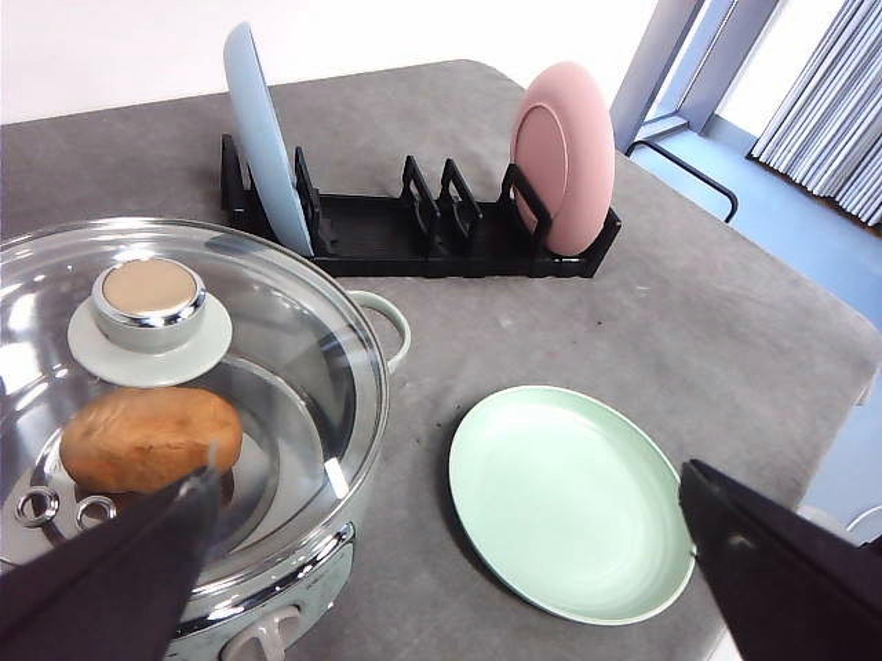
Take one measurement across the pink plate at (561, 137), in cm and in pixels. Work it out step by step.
Physical size ≈ 17.8 cm
Opposite edges: (536, 78), (599, 231)
Apparent size = √((599 − 536)² + (231 − 78)²) = 165 px
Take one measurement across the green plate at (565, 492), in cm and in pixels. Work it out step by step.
Physical size ≈ 20.3 cm
Opposite edges: (474, 407), (670, 604)
Apparent size = √((670 − 474)² + (604 − 407)²) = 278 px
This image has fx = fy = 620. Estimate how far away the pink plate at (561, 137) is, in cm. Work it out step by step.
Distance from the camera = focal length × physical size ÷ apparent size = 620 × 17.8 ÷ 165 = 66.9 cm
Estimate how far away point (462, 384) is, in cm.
56.7
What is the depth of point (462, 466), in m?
0.491
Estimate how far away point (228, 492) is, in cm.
40.0
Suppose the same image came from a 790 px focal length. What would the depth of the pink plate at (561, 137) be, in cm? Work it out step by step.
Distance from the camera = focal length × physical size ÷ apparent size = 790 × 17.8 ÷ 165 = 85.2 cm
